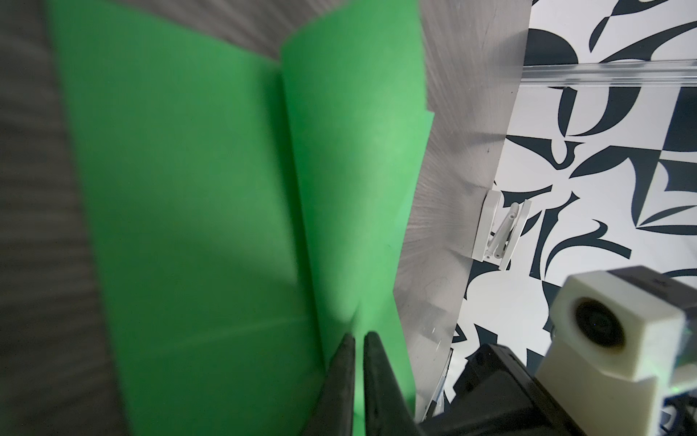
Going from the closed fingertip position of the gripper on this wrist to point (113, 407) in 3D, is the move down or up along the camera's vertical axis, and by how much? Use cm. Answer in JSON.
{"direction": "up", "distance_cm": 2.3}

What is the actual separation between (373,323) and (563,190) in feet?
2.308

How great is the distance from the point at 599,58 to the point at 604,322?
72.5 cm

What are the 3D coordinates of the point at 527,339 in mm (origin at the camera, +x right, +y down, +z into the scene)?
(431, 308, 613)

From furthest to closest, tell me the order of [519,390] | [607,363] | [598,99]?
[598,99] > [519,390] > [607,363]

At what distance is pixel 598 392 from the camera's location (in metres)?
0.106

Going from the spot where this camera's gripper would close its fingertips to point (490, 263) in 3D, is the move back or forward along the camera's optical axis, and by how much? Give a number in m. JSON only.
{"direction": "forward", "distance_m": 0.571}

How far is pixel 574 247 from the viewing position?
58.0 centimetres

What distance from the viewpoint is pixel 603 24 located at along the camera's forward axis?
46.4 centimetres

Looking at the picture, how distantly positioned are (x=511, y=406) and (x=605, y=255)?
66.8 cm

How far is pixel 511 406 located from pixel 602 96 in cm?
76.6

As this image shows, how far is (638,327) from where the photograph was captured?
0.284 ft

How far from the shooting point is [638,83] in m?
0.537

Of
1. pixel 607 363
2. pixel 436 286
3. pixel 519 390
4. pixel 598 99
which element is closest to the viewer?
pixel 607 363

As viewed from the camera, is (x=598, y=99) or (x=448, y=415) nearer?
(x=448, y=415)

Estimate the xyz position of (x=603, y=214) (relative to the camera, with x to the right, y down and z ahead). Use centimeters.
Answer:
(56.8, 1.3, 55.8)

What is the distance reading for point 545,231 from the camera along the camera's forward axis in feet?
2.002

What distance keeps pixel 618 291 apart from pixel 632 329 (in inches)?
0.57

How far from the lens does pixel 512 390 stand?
115 mm

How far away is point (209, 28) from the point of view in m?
0.035

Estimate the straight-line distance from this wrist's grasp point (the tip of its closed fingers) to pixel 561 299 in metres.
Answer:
0.099

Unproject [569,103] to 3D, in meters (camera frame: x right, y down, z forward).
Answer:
(0.529, -0.245, 0.602)

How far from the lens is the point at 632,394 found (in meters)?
0.097

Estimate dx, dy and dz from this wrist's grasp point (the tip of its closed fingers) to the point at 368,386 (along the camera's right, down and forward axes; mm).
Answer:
(4, -4, -26)

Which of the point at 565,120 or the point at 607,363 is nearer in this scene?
the point at 607,363

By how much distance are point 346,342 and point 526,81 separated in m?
0.800
